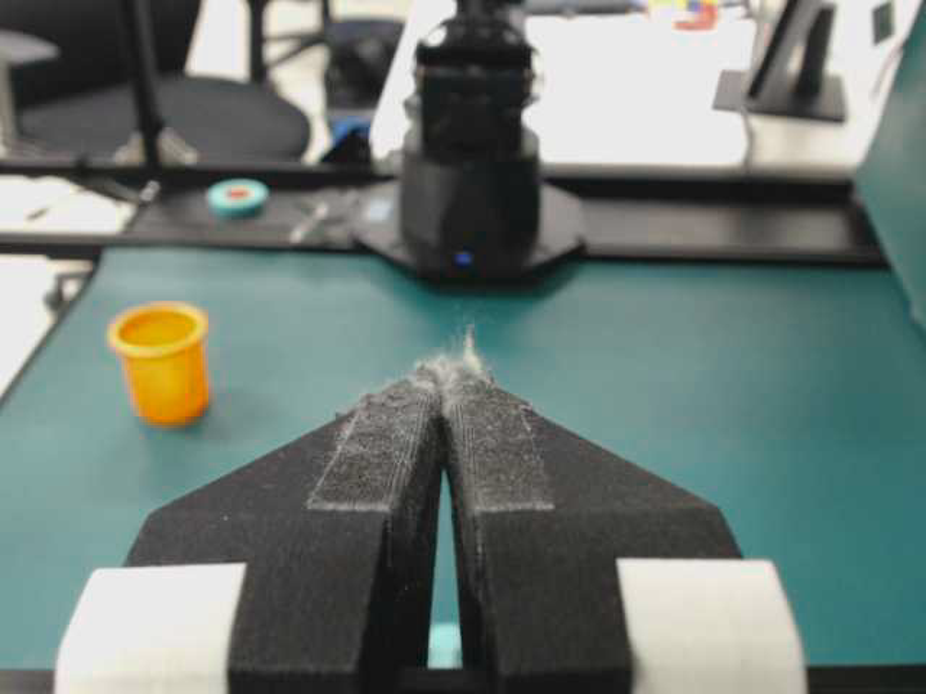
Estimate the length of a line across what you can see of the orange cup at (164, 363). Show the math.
Physical size ≈ 5.0 cm
Opposite edges: (124, 364), (206, 362)
Size in pixels = √((206 − 124)² + (364 − 362)²) = 82 px
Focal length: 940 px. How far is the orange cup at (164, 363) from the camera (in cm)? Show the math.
Distance = focal length × physical size ÷ size in pixels = 940 × 5.0 ÷ 82 = 57.3 cm
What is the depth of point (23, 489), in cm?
53.7
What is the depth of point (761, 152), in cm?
111.8
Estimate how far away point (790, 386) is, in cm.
65.2
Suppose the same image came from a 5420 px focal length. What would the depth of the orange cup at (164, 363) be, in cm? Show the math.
Distance = focal length × physical size ÷ size in pixels = 5420 × 5.0 ÷ 82 = 330.5 cm
